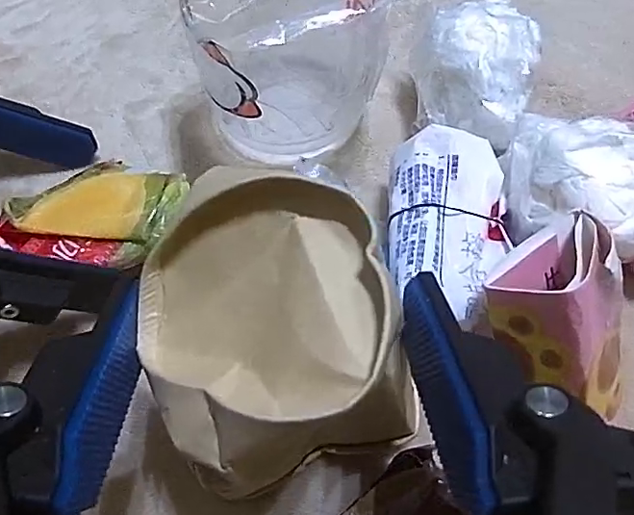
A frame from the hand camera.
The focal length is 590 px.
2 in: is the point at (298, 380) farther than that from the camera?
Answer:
Yes.
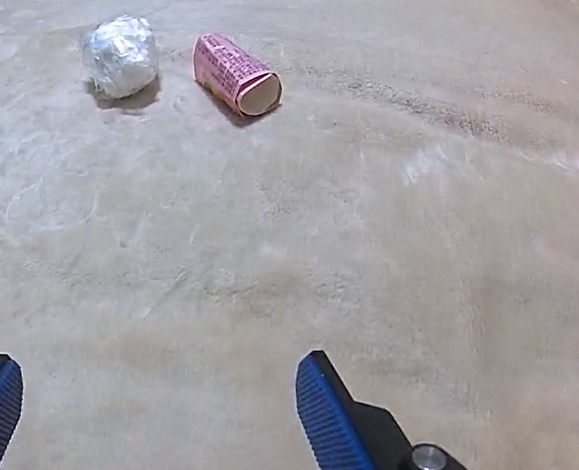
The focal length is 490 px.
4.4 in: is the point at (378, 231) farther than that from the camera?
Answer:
Yes.
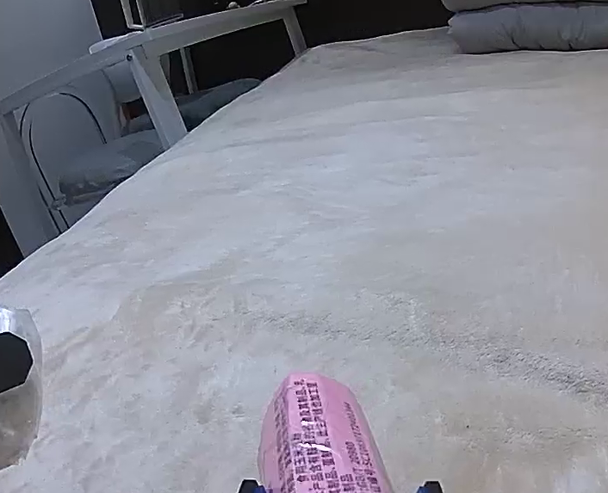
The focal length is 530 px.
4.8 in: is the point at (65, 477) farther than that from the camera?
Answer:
Yes.
